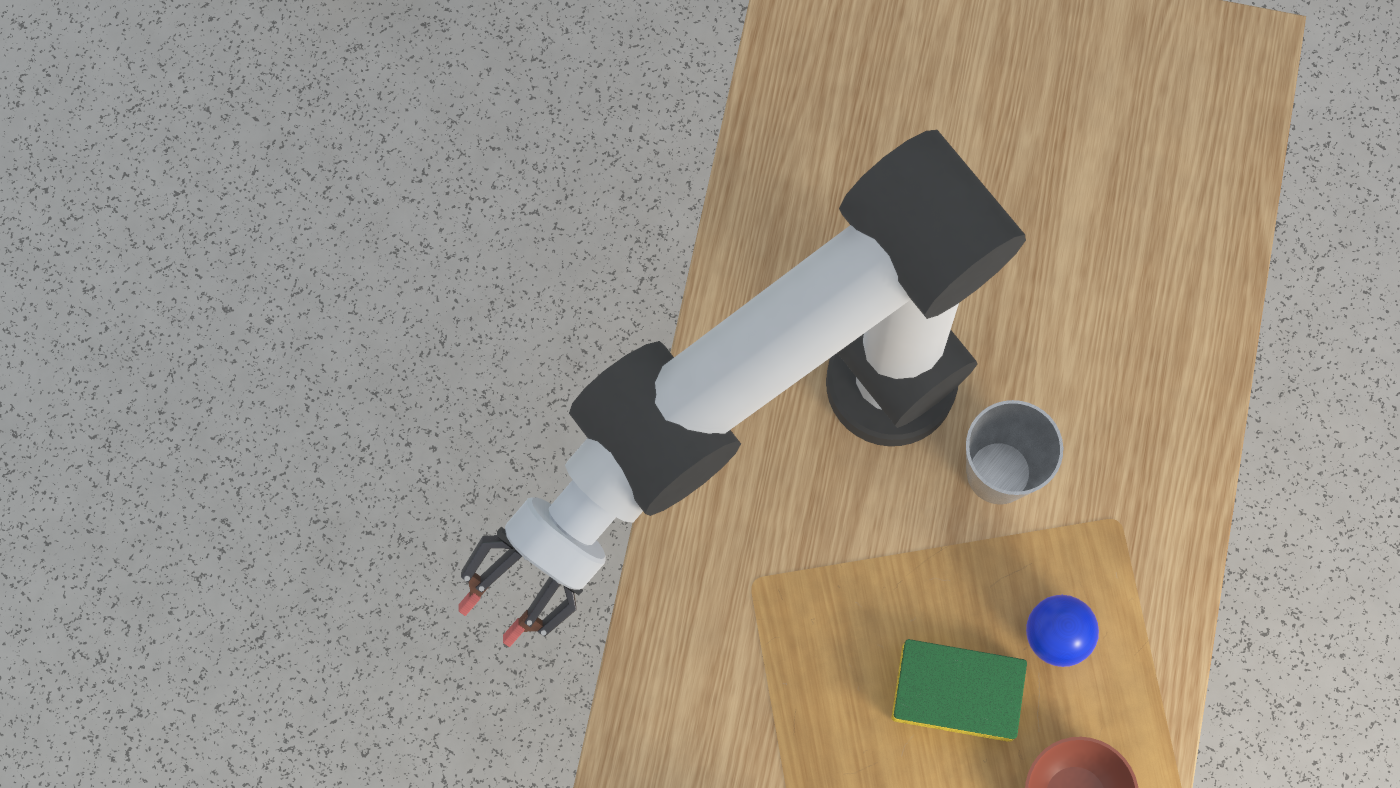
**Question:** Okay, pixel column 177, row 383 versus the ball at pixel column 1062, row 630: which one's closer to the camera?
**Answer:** the ball at pixel column 1062, row 630

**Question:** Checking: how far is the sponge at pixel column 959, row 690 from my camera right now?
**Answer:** 6.3 feet

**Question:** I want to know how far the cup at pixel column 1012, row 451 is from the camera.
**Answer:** 6.6 feet

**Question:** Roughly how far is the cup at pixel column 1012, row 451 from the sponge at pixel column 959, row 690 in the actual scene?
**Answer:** 0.8 feet

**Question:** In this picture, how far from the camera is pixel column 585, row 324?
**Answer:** 8.9 feet

